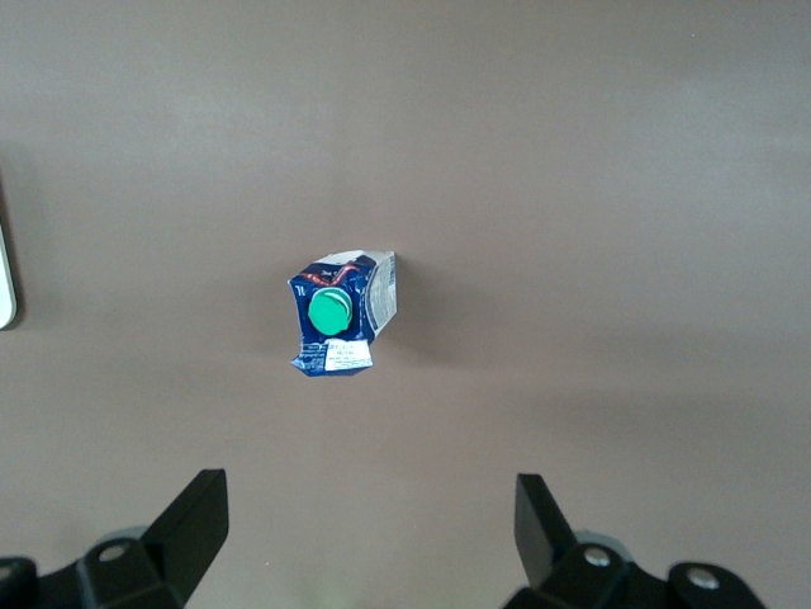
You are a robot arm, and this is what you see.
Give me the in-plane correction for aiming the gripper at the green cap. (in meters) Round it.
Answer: Slide 0.04m to the left and 0.04m up.
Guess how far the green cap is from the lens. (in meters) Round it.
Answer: It's about 0.36m away.
